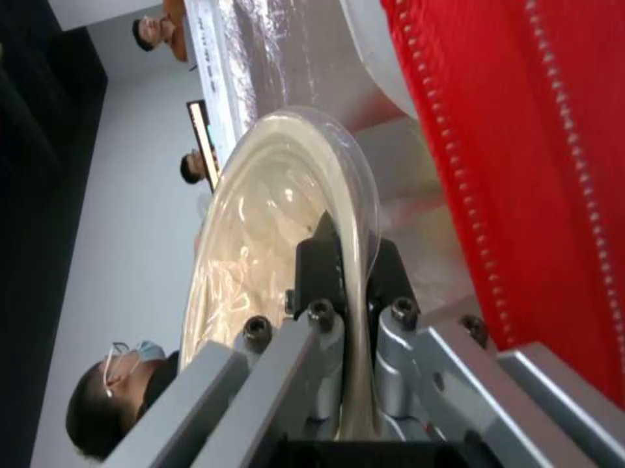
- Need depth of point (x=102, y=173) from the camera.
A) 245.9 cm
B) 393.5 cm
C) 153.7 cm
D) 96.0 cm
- B
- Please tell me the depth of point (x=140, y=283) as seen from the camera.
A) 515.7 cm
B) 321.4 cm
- B
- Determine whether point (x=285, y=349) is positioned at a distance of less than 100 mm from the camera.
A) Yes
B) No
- A
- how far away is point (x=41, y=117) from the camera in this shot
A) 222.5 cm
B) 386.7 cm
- B
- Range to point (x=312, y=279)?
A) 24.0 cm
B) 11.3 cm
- B
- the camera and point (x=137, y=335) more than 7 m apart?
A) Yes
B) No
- B
